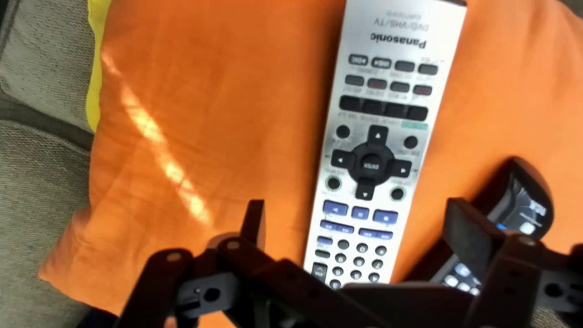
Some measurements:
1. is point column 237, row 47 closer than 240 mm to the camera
yes
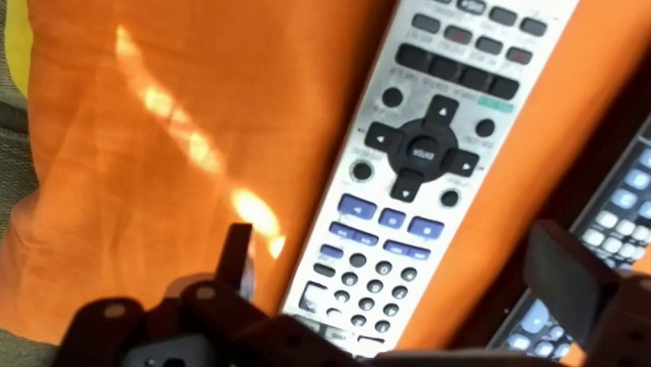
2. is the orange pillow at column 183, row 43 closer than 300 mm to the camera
yes
